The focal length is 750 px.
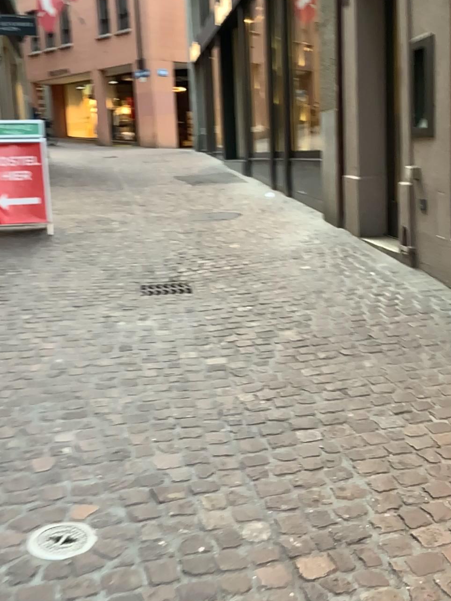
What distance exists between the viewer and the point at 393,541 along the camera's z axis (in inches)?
88.8

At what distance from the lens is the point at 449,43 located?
453cm

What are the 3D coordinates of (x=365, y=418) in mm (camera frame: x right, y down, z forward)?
(573, 484, 3100)

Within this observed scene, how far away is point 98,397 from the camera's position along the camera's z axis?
3421 mm

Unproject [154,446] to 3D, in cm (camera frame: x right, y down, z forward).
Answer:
(-28, 57, 293)

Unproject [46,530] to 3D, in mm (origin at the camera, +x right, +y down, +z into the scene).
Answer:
(-558, 715, 2356)

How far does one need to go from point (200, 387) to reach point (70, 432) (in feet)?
2.30

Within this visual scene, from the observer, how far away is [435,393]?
3.29 metres

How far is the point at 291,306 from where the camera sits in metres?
4.72

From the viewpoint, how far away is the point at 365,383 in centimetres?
347

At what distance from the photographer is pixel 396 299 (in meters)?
4.80

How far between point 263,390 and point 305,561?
1314 mm

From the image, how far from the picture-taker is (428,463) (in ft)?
8.80

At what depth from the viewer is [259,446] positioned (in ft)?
9.57
